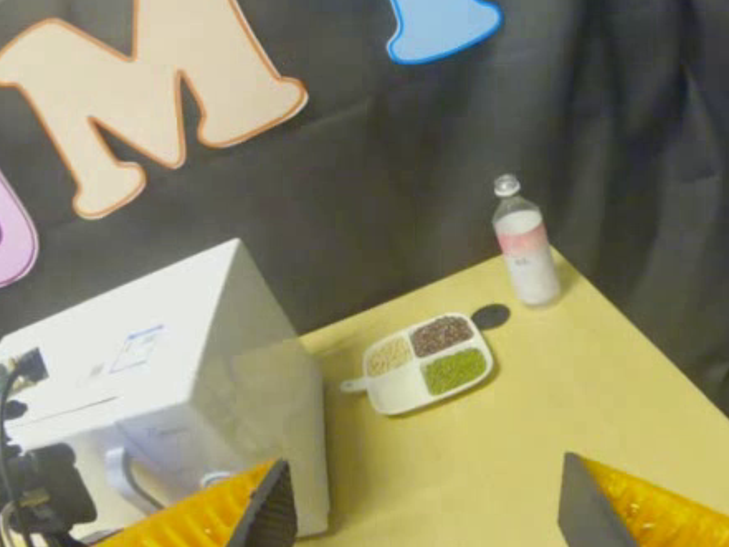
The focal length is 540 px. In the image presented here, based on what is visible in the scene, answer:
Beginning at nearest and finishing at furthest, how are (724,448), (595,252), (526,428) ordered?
1. (724,448)
2. (526,428)
3. (595,252)

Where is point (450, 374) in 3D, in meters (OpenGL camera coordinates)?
(0.100, -0.137, -0.617)

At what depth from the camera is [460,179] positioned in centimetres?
73.6

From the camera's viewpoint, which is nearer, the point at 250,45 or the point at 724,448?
the point at 724,448

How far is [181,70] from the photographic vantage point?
60.2 centimetres

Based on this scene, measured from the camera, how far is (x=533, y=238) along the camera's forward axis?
614 mm

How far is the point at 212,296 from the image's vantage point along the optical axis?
49.3cm

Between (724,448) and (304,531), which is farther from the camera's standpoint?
(304,531)

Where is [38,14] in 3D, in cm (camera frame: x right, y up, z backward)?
(-44.7, 37.9, -52.5)

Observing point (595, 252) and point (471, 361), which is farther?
point (595, 252)

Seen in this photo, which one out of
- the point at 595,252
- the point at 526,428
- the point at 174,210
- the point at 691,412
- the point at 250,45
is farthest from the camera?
the point at 595,252

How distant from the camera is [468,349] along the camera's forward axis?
0.64m

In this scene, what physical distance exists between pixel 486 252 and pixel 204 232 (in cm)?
42.0

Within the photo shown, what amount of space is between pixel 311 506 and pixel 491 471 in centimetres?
17.8

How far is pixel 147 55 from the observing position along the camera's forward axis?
0.58 m

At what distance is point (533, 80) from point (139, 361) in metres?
0.62

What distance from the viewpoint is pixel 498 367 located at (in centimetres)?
60.7

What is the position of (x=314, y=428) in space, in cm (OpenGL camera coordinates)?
(-5.8, -19.8, -57.4)

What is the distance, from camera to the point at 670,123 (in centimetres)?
72.9

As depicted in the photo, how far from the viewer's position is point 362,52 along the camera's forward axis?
0.62m

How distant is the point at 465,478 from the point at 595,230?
20.12 inches

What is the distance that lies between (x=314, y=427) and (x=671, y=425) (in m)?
0.38

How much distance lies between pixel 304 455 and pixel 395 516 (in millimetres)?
115
